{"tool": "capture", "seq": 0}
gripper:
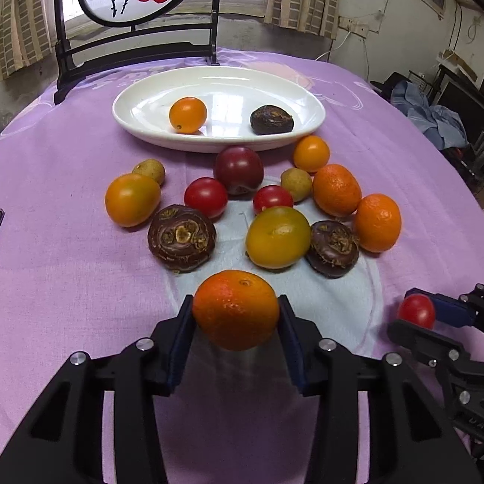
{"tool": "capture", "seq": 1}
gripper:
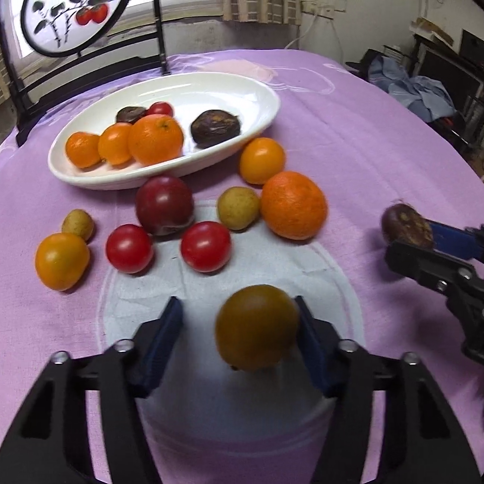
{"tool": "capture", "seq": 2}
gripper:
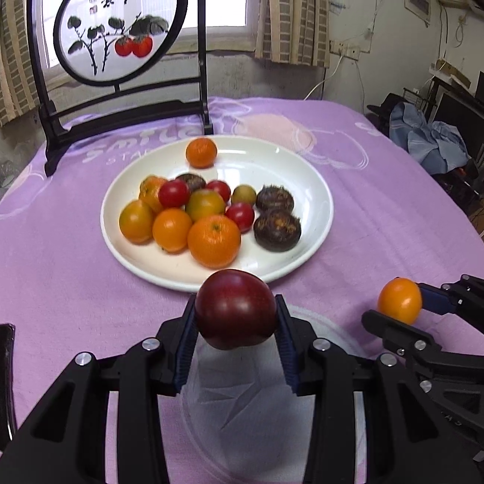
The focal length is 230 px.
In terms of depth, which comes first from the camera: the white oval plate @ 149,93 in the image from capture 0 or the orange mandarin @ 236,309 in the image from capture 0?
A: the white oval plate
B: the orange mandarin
B: the orange mandarin
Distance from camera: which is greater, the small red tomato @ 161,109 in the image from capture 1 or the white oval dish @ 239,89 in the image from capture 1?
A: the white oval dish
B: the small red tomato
A: the white oval dish
